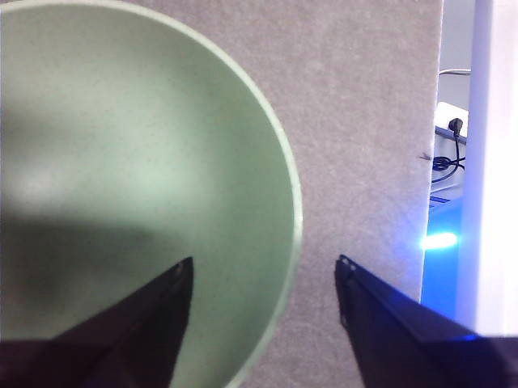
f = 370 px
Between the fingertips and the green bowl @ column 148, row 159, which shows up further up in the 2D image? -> In the 2D image, the green bowl @ column 148, row 159 appears further up.
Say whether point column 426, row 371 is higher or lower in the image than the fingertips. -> Point column 426, row 371 is lower in the image.
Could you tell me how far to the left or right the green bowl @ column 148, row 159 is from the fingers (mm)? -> Around 64 millimetres to the left.
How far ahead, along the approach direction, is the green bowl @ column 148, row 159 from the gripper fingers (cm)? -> About 7.9 centimetres along the axis.
